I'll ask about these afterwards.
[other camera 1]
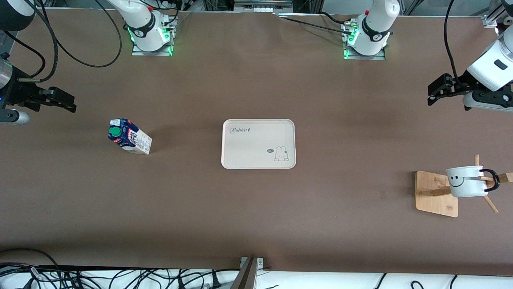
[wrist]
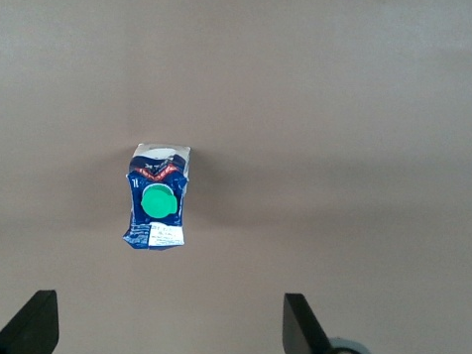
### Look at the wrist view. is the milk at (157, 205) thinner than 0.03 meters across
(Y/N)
N

